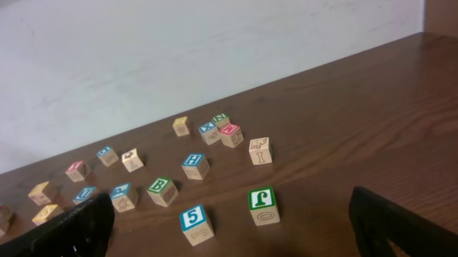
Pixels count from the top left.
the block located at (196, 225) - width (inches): 1.3
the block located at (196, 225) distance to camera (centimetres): 26.6
